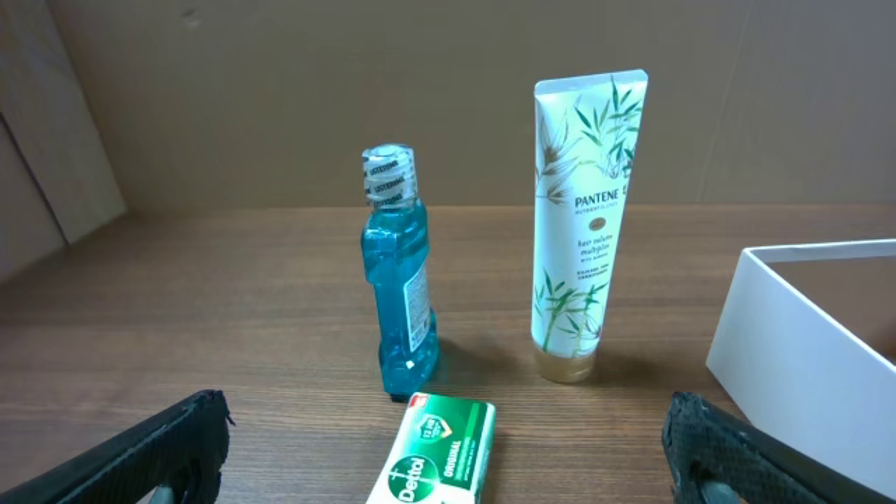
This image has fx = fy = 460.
In the camera image, which way does the gripper travel when it goes straight from the blue mouthwash bottle at 396,273 over to the white shampoo tube: left or right?
Right
An arrow drawn on the photo from the blue mouthwash bottle at 396,273 to the white shampoo tube points which way horizontally, right or left?
Right
